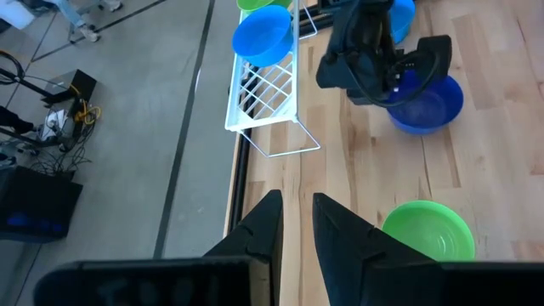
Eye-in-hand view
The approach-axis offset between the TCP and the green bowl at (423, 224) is 27.1 cm.
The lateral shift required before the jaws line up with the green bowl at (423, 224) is 22.3 cm to the right.
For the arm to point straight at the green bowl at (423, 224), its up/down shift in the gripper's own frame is 19.3 cm down.
